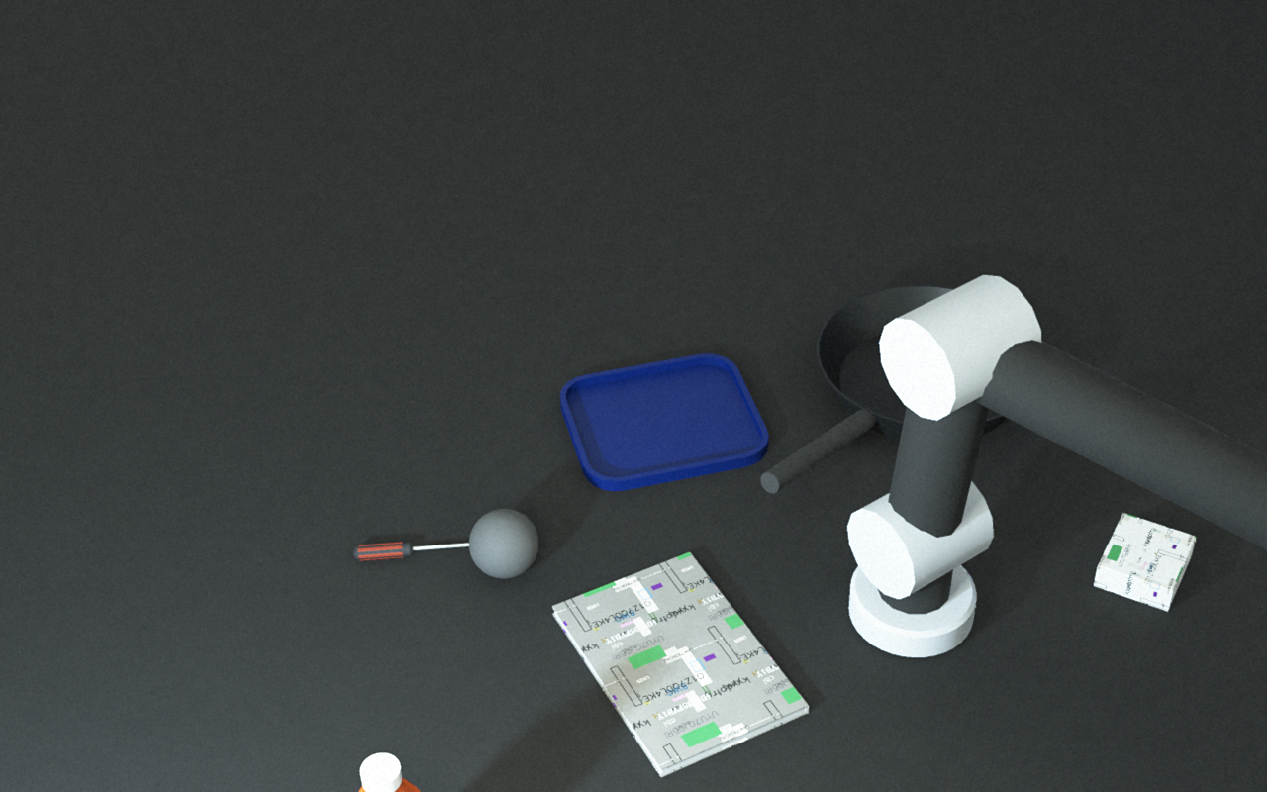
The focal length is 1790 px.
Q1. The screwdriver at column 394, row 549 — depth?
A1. About 1.74 m.

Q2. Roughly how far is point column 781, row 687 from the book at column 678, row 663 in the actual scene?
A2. About 0.10 m.

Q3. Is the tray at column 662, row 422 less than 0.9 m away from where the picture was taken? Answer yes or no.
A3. No.

